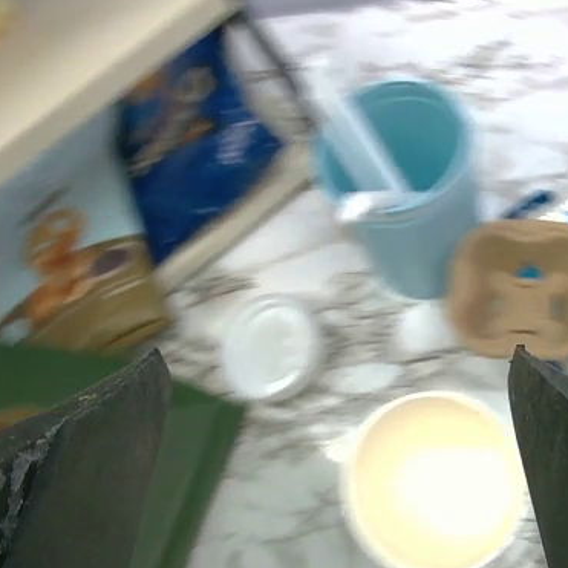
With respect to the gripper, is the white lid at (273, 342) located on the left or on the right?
Easy: left.
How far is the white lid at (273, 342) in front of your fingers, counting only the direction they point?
Around 0.22 m forward.
